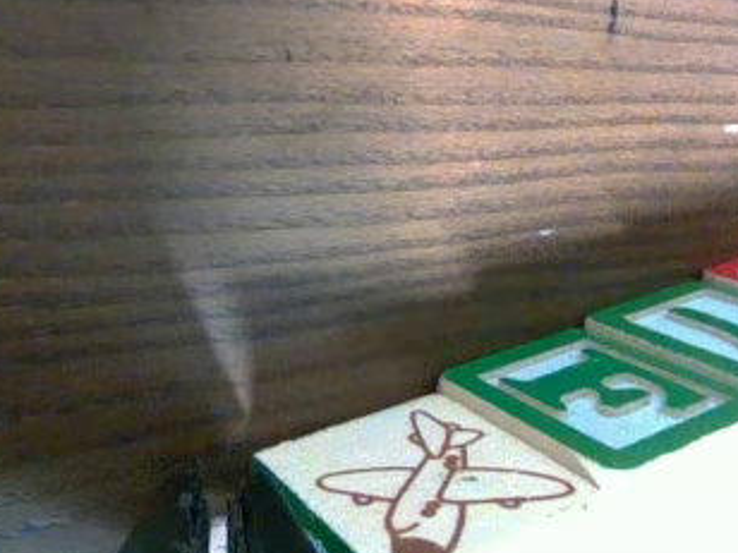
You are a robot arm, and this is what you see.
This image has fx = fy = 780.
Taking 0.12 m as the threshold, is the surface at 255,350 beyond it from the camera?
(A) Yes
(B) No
(B)
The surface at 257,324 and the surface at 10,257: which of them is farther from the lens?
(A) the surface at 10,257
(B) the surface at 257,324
(B)
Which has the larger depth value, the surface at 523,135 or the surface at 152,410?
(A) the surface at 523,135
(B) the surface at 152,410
(A)
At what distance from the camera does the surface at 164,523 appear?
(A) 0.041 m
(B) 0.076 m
(B)
